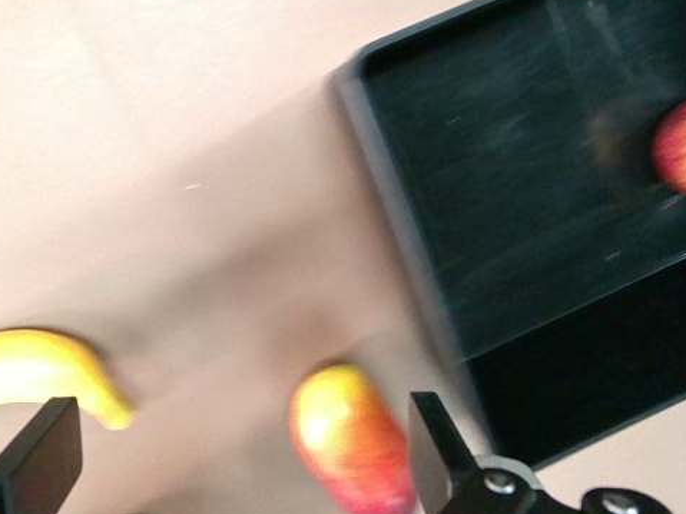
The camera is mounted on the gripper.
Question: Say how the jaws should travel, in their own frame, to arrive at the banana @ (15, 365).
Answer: 14.2 centimeters left, 4.7 centimeters down, 14.6 centimeters forward

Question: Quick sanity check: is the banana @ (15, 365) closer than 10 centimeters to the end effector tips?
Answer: No

